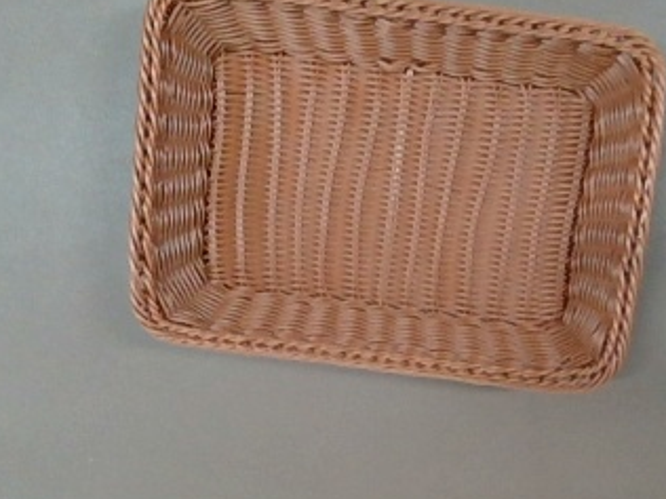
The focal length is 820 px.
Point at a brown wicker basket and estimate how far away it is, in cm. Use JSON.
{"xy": [395, 3], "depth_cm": 52.6}
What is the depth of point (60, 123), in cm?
59.8
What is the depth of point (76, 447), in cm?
64.3
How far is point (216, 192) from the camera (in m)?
0.60
